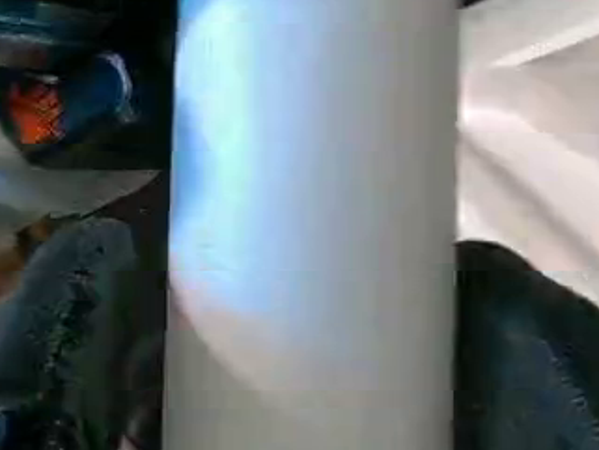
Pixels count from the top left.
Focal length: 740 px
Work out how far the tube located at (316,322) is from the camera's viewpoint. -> roughly 8.2 centimeters
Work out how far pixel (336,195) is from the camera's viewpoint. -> roughly 8.3 centimeters
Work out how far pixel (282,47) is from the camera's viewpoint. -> roughly 8.5 centimeters
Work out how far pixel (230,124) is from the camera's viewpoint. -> roughly 8.6 centimeters
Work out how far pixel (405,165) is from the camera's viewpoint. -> roughly 8.6 centimeters
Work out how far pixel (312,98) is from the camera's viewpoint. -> roughly 8.4 centimeters
